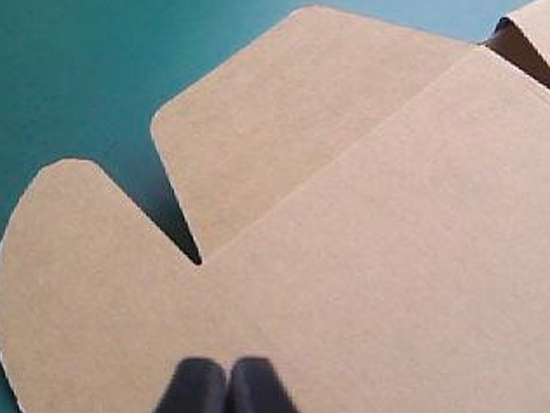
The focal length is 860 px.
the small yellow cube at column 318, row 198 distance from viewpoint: not in this picture
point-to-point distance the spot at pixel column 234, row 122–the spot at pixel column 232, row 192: 5 cm
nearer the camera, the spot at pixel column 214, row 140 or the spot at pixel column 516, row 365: the spot at pixel column 516, row 365
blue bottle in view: 0
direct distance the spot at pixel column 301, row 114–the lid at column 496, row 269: 12 cm
